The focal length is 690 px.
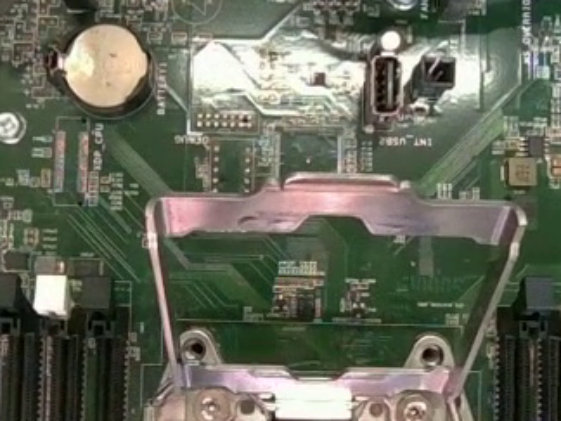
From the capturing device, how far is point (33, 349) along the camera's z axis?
0.510 ft

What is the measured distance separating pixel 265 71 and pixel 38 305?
0.076 meters

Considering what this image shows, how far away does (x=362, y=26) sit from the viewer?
0.171m

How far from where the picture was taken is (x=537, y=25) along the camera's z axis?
17.2 cm

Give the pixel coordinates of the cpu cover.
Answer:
[328,200]

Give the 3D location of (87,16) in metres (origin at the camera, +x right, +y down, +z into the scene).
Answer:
(-0.047, -0.047, 0.170)

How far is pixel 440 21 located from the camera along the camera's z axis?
0.172 meters

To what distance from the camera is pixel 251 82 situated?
0.553 feet

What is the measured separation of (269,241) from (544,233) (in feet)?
0.217

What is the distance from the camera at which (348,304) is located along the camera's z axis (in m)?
0.162

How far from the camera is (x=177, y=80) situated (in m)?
0.168

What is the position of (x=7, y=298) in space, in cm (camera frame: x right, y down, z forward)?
(-5.8, 1.9, 14.5)

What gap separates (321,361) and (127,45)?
87 millimetres

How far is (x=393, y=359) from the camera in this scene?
161mm
